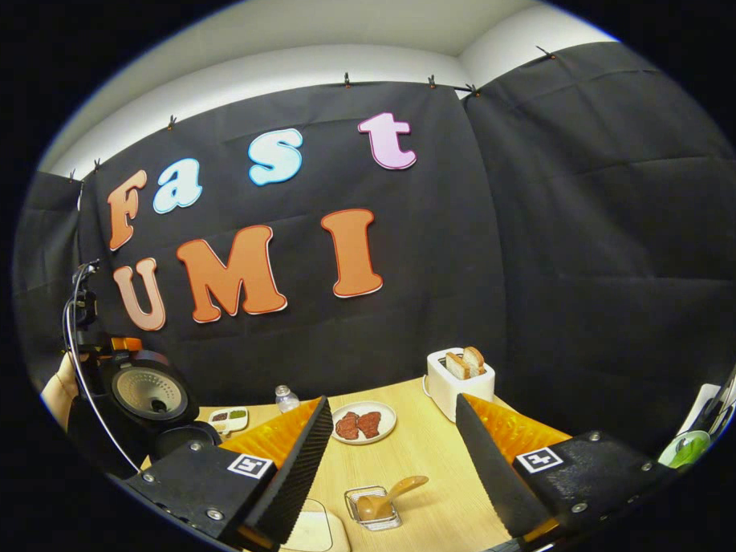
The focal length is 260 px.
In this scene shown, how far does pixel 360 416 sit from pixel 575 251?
863 millimetres

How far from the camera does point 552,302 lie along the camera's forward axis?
2.241ft

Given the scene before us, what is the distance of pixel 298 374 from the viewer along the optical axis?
837 mm

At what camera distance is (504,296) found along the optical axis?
0.907 metres

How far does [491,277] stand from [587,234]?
1.409 feet

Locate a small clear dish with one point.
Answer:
(375, 509)

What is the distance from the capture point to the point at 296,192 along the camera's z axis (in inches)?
30.31

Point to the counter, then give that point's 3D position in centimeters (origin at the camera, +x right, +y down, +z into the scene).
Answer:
(427, 464), at (12.1, 47.9, 41.2)

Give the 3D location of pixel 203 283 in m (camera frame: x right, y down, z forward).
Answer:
(-0.563, 0.024, 0.743)

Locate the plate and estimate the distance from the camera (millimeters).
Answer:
(363, 422), 622 millimeters

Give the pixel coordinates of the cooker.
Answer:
[149,400]

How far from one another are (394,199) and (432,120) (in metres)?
0.432

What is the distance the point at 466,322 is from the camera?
2.985ft

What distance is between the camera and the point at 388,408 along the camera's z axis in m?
0.664

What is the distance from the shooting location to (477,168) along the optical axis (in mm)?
851

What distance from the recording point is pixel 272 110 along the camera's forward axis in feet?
2.351

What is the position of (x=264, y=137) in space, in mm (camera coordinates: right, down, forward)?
(-375, -551, 725)

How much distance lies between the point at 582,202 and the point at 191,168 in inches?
51.24

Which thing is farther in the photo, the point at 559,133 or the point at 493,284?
the point at 493,284

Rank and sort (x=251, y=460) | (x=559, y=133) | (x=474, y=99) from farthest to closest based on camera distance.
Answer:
(x=474, y=99)
(x=559, y=133)
(x=251, y=460)

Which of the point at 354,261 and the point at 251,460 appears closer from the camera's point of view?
the point at 251,460
